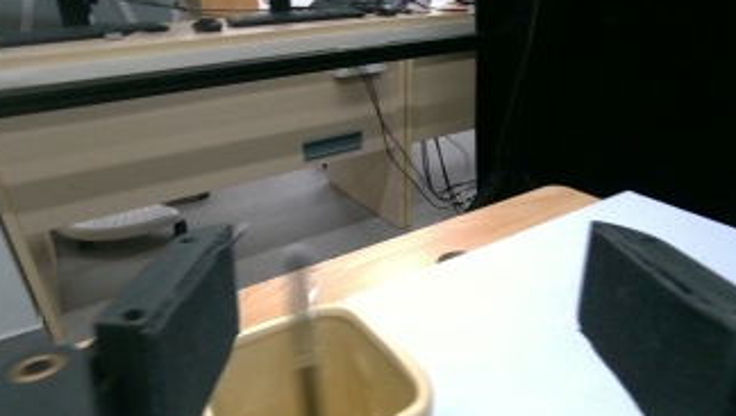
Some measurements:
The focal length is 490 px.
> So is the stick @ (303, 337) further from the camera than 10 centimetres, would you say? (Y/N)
Y
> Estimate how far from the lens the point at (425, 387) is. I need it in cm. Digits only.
18.3
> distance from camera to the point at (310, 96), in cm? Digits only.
148.2
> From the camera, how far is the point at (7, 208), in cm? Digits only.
116.6
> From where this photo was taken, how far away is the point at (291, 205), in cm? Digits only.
210.0
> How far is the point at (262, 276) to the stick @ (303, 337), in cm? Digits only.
142.9
